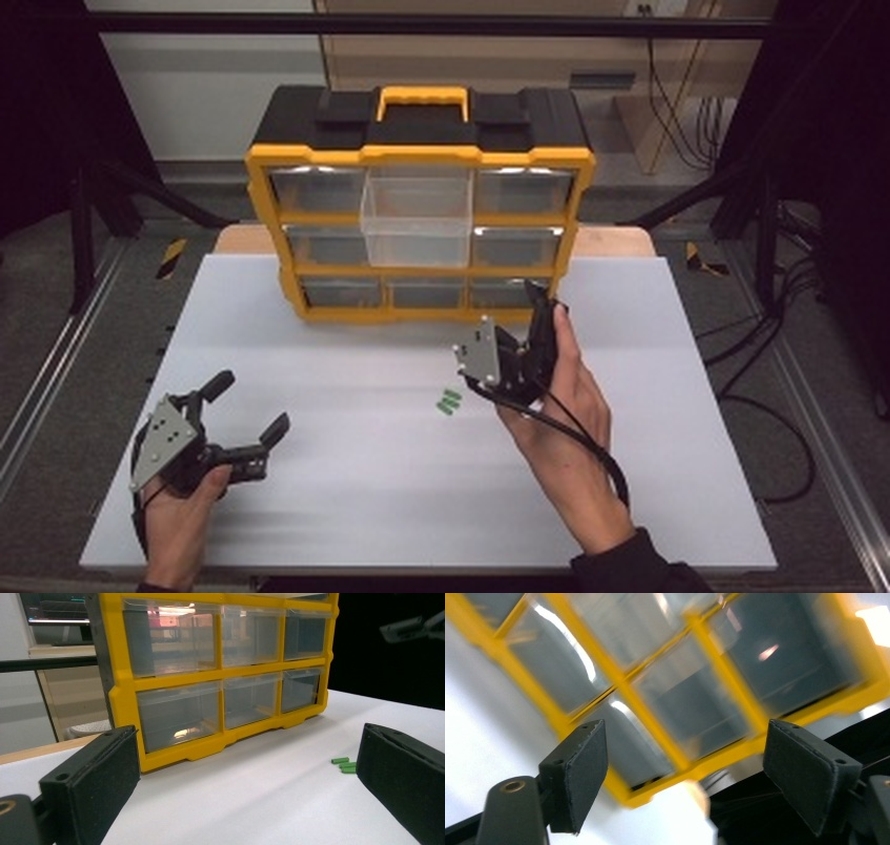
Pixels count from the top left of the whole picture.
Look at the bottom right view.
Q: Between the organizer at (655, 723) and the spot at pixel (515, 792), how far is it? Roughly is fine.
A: 7 inches
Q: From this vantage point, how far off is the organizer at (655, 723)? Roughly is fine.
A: 10 inches
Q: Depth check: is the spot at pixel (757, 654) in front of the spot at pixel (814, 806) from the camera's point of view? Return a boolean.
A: False
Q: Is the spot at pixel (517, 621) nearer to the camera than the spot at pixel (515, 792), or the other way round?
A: The spot at pixel (515, 792)
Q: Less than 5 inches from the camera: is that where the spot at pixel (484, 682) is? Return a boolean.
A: False
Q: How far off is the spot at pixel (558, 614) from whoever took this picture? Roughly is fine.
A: 9 inches
